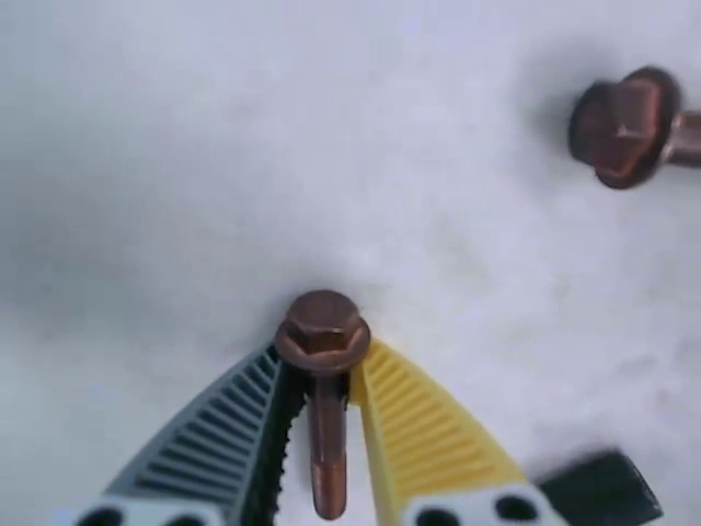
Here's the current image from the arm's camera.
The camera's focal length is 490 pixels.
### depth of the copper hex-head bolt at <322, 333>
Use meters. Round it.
about 0.10 m

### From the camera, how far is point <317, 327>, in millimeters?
about 105 mm

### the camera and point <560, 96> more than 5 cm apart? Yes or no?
yes

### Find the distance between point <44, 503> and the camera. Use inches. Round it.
about 6 in

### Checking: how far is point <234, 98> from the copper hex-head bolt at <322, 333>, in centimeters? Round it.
about 5 cm

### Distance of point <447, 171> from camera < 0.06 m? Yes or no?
no

